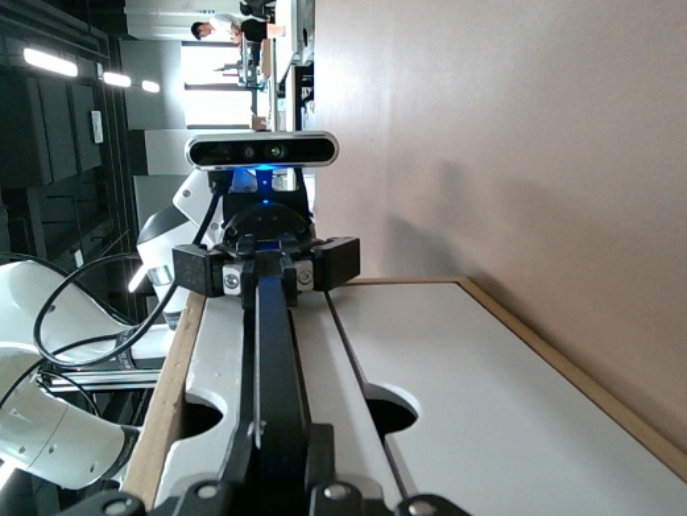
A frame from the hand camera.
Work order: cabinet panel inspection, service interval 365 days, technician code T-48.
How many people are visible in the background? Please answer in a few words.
One person.

Roughly how far is the spot located at x=390, y=412 from the point at x=638, y=190 in the actual scene?
0.149 metres.

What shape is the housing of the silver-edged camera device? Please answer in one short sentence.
The housing is an elongated bar with rounded ends.

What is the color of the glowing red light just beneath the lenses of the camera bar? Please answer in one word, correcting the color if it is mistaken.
Blue.

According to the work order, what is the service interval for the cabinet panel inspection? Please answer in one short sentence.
The service interval is 365 days.

Is the point at x=487, y=255 nearer to the camera than the spot located at x=390, y=412, or the other way round?
The spot located at x=390, y=412.

Is the point at x=499, y=300 less than 0.9 metres out from the lens? (yes/no)
Yes.

